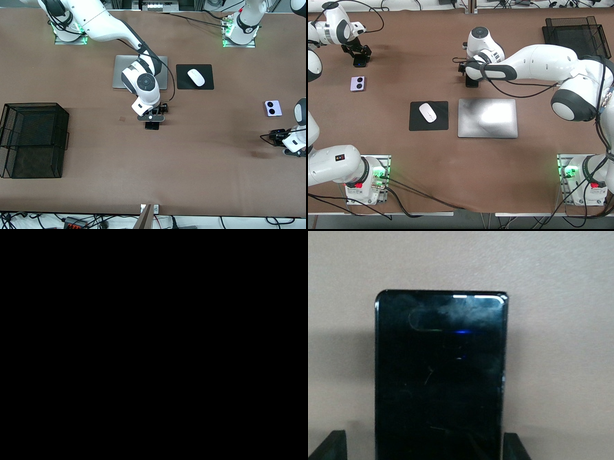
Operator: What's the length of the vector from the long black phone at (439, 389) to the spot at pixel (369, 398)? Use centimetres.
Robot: 5.2
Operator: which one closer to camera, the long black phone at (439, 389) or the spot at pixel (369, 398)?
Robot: long black phone at (439, 389)
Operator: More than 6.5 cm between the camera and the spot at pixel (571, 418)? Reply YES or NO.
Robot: YES
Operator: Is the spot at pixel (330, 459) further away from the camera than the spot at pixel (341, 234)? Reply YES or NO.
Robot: NO
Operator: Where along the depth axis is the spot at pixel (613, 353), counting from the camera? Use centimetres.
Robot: 15.3
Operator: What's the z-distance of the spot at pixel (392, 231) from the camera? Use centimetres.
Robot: 14.6
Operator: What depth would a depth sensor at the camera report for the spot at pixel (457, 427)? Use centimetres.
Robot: 13.9
